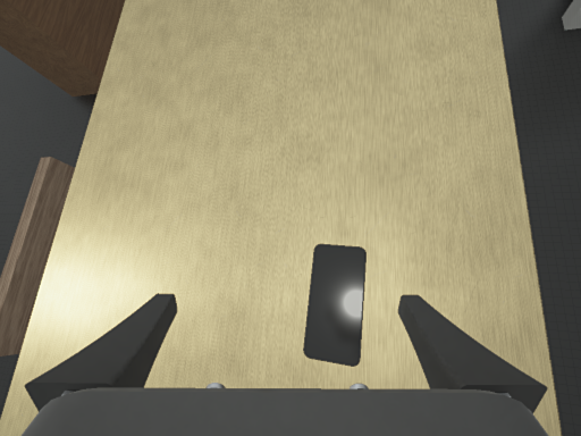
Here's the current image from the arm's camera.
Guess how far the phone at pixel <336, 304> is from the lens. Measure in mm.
The camera is 376 mm from the phone at pixel <336, 304>.
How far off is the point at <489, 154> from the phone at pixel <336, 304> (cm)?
About 28.6 cm apart.
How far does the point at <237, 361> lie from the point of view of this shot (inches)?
The depth is 15.5 in.
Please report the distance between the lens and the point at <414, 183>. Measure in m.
0.403 m, roughly.
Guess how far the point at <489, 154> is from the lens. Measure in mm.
It's roughly 389 mm from the lens.
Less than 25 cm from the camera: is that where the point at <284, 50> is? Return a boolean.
false
